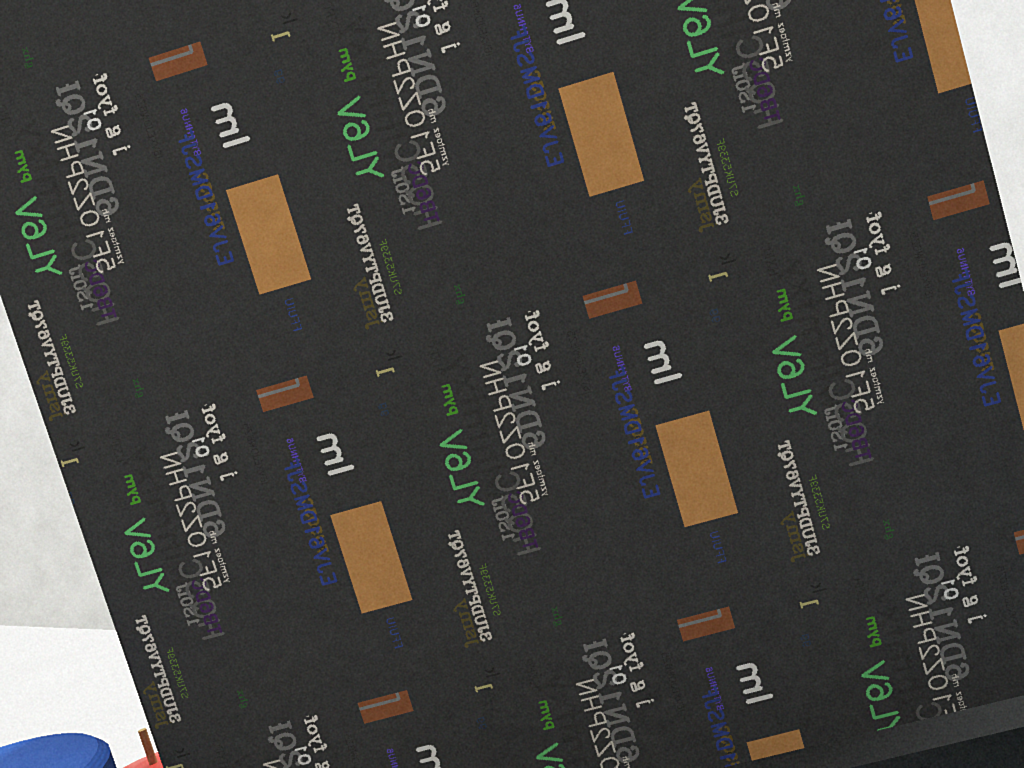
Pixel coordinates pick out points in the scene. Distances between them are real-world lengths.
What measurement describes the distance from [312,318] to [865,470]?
0.372ft

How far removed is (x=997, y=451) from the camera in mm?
295

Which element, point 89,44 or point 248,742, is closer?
point 89,44

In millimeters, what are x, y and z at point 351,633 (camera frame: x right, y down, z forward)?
(-33, 51, 311)

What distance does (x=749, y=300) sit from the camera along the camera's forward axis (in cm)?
29.4

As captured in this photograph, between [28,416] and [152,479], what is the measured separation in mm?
2991

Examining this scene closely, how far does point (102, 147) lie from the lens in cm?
29.9

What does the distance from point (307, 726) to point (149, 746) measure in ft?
0.407

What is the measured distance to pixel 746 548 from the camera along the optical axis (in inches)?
11.88

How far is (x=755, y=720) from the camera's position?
1.008 feet

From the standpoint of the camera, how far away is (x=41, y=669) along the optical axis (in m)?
0.913

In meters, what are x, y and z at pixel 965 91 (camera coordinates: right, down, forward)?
(0.085, -0.055, 0.284)

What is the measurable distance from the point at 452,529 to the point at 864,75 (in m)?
0.120

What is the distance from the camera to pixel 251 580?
31.1 cm

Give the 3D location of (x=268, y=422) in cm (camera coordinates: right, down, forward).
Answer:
(-4.9, 0.8, 30.5)

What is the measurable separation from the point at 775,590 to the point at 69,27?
0.178 meters

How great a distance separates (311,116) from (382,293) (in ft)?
0.122

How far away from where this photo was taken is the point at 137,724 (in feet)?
2.424

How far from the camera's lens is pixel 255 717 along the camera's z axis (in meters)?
0.315
